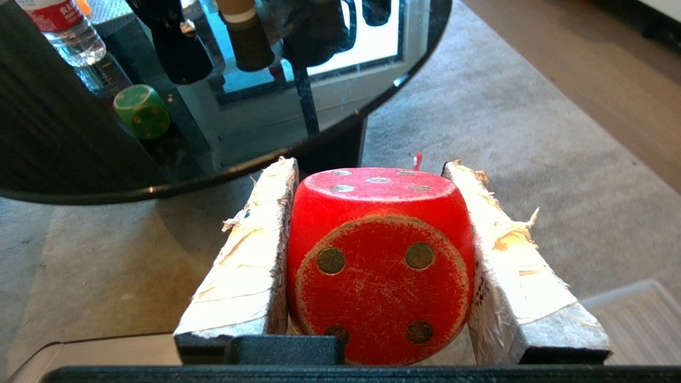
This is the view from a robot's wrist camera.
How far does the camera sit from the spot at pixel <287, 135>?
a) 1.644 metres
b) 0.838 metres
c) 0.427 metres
c
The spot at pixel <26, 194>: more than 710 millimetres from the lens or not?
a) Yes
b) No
b
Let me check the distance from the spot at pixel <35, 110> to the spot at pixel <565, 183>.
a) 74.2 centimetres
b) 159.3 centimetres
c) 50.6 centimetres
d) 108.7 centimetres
d
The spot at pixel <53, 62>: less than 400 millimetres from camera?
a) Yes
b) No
b
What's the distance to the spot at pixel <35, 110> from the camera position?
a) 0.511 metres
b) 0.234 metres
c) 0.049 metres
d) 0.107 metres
a
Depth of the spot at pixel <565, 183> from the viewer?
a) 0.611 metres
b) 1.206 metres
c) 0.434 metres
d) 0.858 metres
d
